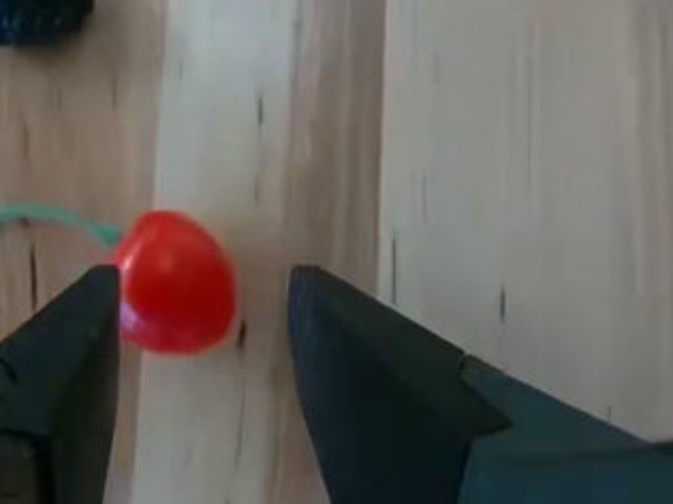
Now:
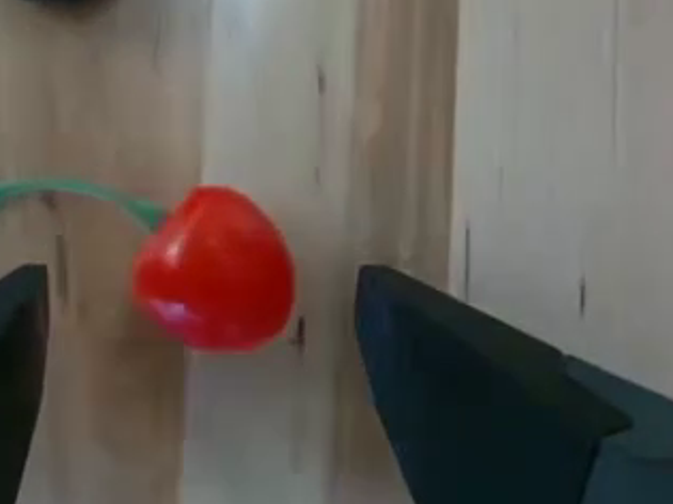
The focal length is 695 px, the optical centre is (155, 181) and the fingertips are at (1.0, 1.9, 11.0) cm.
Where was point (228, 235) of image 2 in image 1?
[176, 254]
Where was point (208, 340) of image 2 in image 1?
[161, 347]
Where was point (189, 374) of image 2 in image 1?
[144, 376]
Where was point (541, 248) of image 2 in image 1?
[463, 257]
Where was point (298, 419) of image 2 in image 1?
[240, 416]
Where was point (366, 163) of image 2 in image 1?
[301, 181]
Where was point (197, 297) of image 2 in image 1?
[152, 310]
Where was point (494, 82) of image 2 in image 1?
[417, 110]
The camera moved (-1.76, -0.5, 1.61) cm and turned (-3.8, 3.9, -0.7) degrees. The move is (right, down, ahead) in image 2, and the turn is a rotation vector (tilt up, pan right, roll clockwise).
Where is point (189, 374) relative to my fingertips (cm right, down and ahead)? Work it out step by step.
Same point in image 1: (144, 376)
Lens distortion: small
With the camera's turn undone = (144, 376) rotated by (3.8, -3.9, 0.7) degrees = (95, 327)
Disparity in x = 95 - 189 = -94 px
Pixels from centre = 95 - 155 = -60 px
Depth = (focal length * move right - pixels from centre * move ahead) / disparity = (695 * (-1.76) - (-60) * 1.61) / (-94) = (-1223.2 - (-96.6)) / (-94) = -1126.6 / (-94) = 12.0 cm
Right of the camera = (x - centre x) * depth / focal length = (189 - 155) * 12.0 / 695 = 0.6 cm
Down from the camera = (y - centre y) * depth / focal length = (374 - 181) * 12.0 / 695 = 3.3 cm
From the fingertips = (right, down, depth) - fingertips = (0.6, 3.3, 12.0) - (1.0, 1.9, 11.0) = (-0.4, 1.4, 1.0) cm
Between the fingers? maybe
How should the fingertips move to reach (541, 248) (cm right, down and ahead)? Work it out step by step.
Same point in image 1: (463, 257)
Lens distortion: small
With the camera's turn undone = (463, 257) rotated by (3.8, -3.9, 0.7) degrees = (406, 213)
Disparity in x = 406 - 541 = -135 px
Pixels from centre = 406 - 155 = 251 px
Depth = (focal length * move right - pixels from centre * move ahead) / disparity = (695 * (-1.76) - 251 * 1.61) / (-135) = (-1223.2 - 404.11) / (-135) = -1627.31 / (-135) = 12.1 cm
Right of the camera = (x - centre x) * depth / focal length = (541 - 155) * 12.1 / 695 = 6.7 cm
Down from the camera = (y - centre y) * depth / focal length = (248 - 181) * 12.1 / 695 = 1.2 cm
From the fingertips = (right, down, depth) - fingertips = (6.7, 1.2, 12.1) - (1.0, 1.9, 11.0) = (5.7, -0.7, 1.1) cm
Between the fingers? no
